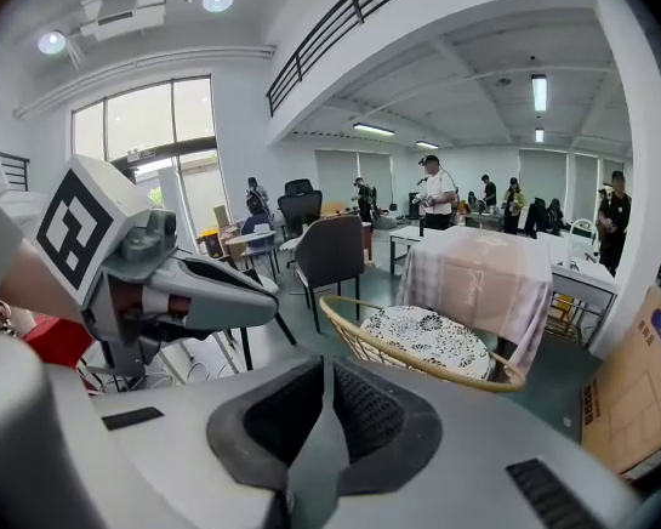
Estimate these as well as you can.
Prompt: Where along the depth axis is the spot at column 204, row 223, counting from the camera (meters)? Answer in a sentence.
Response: The spot at column 204, row 223 has a depth from the camera of 3.573 m.

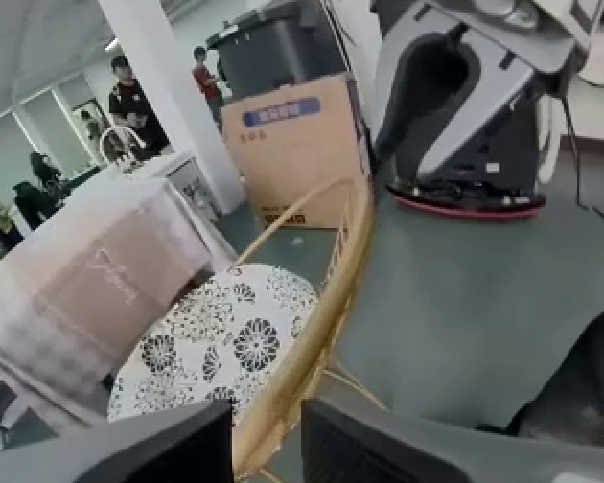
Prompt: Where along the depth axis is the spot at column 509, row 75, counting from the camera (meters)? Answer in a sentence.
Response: The spot at column 509, row 75 has a depth from the camera of 0.138 m.

